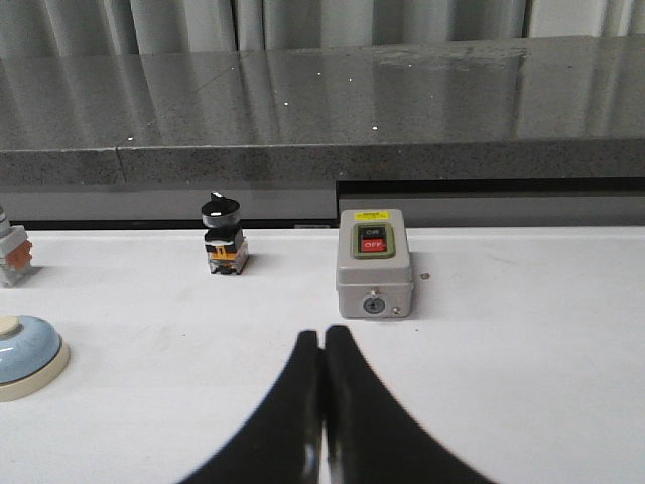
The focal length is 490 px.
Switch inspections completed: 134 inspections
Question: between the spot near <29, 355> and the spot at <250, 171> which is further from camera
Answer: the spot at <250, 171>

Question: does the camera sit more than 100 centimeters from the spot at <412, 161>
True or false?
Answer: false

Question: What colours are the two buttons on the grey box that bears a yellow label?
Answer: Green and red

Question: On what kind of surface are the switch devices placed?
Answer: A plain white tabletop

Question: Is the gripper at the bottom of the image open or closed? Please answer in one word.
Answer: Closed

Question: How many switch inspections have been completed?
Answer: 134 inspections

